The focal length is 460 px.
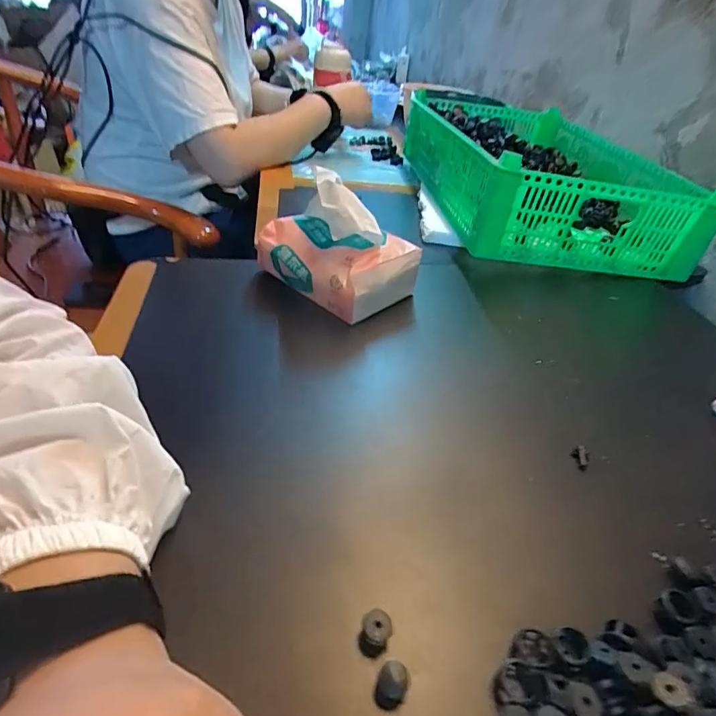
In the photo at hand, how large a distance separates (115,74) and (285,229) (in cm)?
50.4

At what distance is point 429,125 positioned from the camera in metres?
0.719

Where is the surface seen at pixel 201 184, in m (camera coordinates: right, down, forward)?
(-0.298, -0.330, 0.879)

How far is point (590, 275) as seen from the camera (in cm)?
54.5

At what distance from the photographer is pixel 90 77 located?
74.1 cm

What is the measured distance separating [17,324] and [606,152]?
0.766 meters

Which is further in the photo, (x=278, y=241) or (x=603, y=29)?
(x=603, y=29)

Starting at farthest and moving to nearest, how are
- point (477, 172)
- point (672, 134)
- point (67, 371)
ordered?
point (672, 134)
point (477, 172)
point (67, 371)

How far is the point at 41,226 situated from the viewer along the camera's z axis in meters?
0.990

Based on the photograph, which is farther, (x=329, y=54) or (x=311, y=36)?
(x=311, y=36)

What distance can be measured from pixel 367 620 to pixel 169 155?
78.3 centimetres

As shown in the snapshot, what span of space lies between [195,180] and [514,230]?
62.7 cm

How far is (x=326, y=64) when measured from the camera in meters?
1.101

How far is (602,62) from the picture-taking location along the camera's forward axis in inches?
32.70

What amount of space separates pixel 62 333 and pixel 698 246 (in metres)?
0.646

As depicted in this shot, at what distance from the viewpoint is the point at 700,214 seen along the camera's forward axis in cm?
51.6

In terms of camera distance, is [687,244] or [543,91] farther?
[543,91]

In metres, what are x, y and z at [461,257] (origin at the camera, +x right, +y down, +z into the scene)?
(0.127, -0.123, 0.563)

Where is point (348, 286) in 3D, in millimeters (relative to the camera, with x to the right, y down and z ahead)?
(-8, -62, 398)

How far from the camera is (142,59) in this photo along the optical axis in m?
0.662

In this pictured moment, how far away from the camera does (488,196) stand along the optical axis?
1.649 feet

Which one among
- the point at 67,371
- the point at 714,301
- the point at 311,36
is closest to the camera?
the point at 67,371

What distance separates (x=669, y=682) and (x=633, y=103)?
2.806 feet
